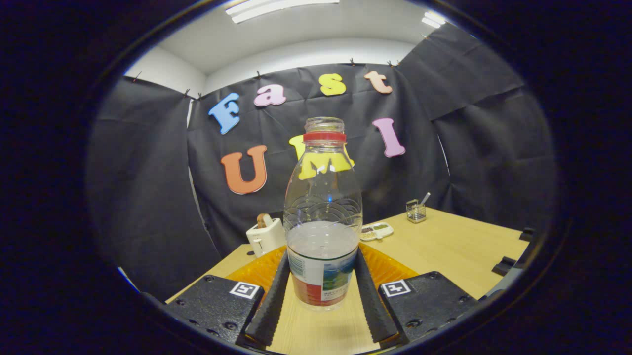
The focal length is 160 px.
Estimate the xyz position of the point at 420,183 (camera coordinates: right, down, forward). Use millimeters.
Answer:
(536, -4, 767)

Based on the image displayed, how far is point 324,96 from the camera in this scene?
2.495 ft

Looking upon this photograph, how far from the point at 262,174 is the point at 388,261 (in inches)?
29.47

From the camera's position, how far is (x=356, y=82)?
76.3cm

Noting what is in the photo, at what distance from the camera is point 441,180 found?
765 mm

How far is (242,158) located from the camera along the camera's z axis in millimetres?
751

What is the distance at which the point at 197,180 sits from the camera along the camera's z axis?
2.269 feet

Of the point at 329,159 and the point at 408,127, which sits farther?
the point at 408,127

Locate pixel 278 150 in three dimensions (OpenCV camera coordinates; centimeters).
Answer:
(-21.5, -18.8, 76.3)

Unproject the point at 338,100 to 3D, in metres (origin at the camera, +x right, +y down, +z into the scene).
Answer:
(0.089, -0.512, 0.759)

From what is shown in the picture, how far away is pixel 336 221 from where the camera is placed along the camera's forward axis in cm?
10.1

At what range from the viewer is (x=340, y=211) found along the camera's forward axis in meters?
0.10

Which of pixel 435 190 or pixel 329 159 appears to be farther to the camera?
pixel 435 190

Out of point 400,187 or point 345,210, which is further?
point 400,187

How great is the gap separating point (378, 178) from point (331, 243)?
70.6 cm

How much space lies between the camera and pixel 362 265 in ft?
0.34

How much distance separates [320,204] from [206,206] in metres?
0.90

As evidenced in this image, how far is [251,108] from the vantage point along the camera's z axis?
2.463ft

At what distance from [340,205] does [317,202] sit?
15 mm

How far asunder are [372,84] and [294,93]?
18.61 inches

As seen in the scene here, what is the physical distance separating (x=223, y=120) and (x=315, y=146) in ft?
3.05
